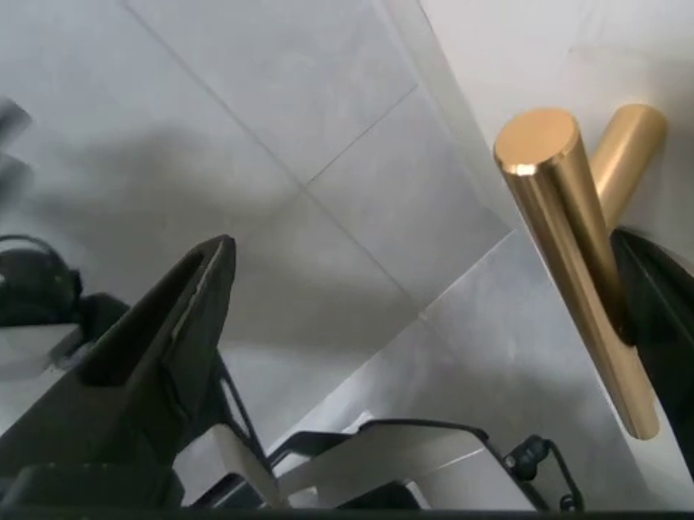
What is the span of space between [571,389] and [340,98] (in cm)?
51.1

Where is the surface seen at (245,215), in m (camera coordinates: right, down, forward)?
(-0.142, -0.063, 0.686)

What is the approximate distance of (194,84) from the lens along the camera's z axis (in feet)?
1.86

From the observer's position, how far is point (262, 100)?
1.985ft

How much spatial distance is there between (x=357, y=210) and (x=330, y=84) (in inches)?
7.34

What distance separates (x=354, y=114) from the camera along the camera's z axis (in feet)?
2.09

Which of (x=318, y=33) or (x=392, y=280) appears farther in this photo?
(x=392, y=280)

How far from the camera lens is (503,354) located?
0.73 meters

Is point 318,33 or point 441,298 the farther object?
point 441,298

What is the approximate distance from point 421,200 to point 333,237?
0.15 m

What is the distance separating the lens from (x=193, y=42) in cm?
54.1

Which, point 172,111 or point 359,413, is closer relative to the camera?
point 172,111

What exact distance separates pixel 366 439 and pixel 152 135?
475 millimetres

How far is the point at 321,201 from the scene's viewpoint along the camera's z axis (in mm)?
695

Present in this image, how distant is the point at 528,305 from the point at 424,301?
0.17 metres

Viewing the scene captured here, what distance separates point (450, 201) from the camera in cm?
74.6

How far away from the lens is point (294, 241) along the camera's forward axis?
723mm

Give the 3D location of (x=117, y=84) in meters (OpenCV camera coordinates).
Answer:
(-0.260, -0.201, 0.561)

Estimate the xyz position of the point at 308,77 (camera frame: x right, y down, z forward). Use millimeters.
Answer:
(-46, -230, 598)

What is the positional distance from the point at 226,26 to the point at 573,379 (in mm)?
638

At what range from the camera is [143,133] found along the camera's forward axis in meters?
0.60
